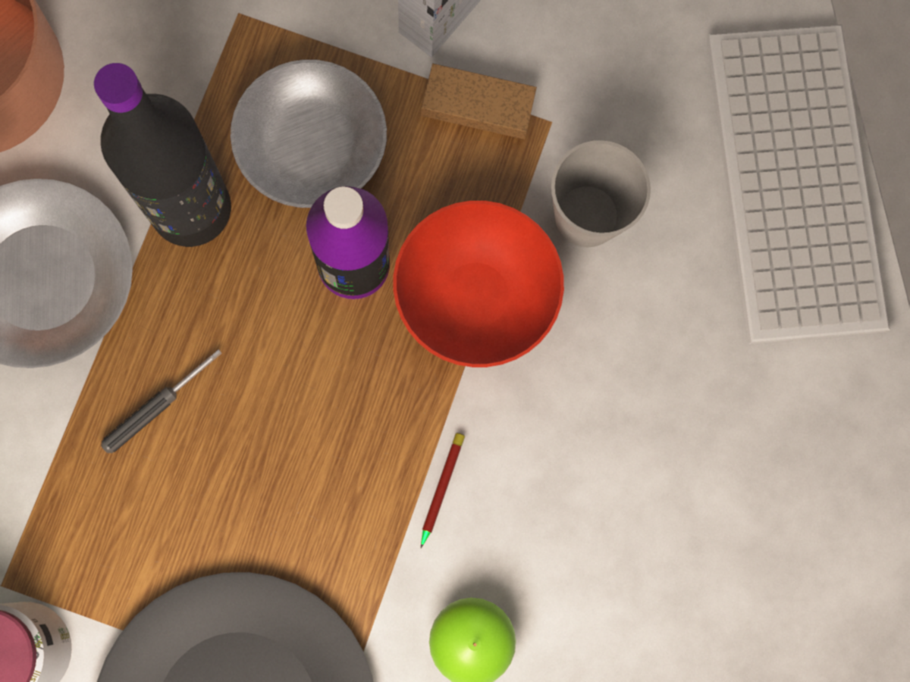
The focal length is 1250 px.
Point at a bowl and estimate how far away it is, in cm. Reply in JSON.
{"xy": [307, 132], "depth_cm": 117.6}
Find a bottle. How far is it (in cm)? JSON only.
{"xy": [349, 242], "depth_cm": 100.3}
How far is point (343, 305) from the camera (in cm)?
115.2
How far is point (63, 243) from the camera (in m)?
1.149
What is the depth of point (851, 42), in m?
2.034
